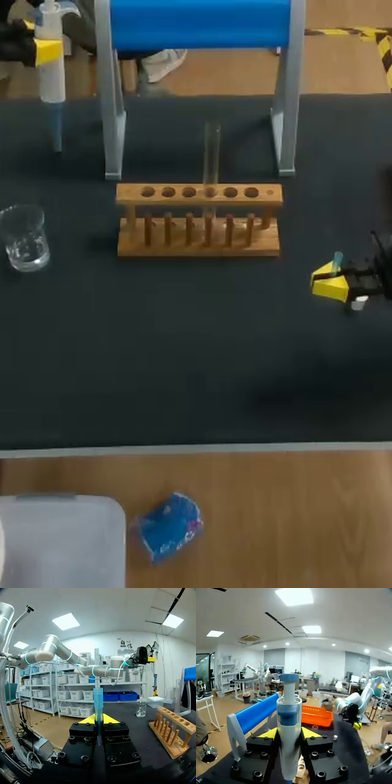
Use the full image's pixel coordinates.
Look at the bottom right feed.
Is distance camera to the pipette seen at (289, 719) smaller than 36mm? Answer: no
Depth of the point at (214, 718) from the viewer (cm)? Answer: 164.0cm from the camera.
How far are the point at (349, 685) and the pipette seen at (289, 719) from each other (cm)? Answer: Best guess: 532.5cm.
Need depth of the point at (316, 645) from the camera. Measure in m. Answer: Somewhere near 4.560m.
